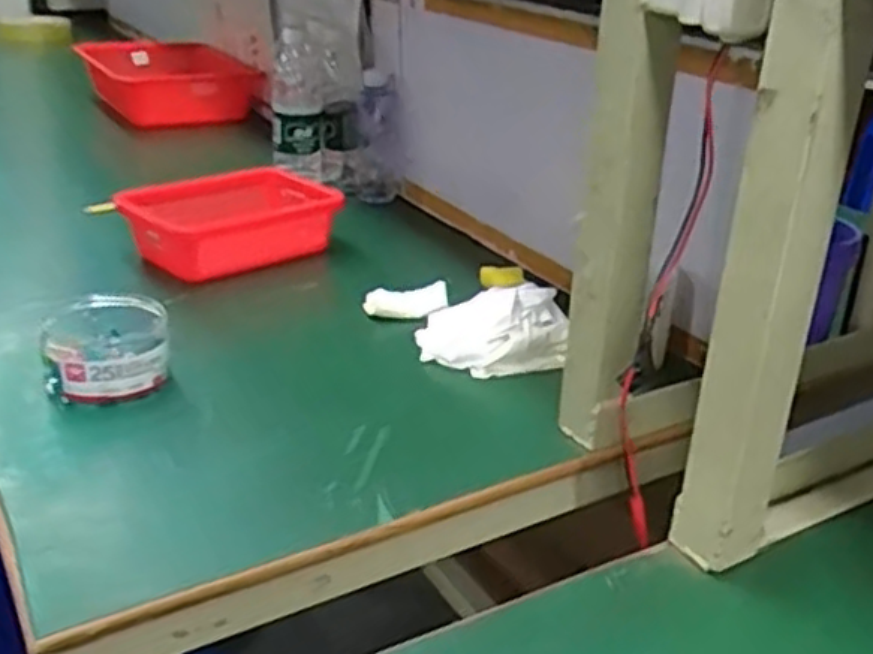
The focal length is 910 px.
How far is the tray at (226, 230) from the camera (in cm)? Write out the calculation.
Opposite edges: (131, 238), (344, 202)
Real span ~ 24.6 cm
Apparent span = sqrt((344 - 131)**2 + (238 - 202)**2) = 216 px
Distance from the camera = focal length * real span / apparent span = 910 * 24.6 / 216 = 103.6 cm
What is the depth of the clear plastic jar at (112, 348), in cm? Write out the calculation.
Opposite edges: (39, 348), (169, 348)
Real span ~ 10.8 cm
Apparent span = 169 - 39 = 130 px
Distance from the camera = focal length * real span / apparent span = 910 * 10.8 / 130 = 75.6 cm
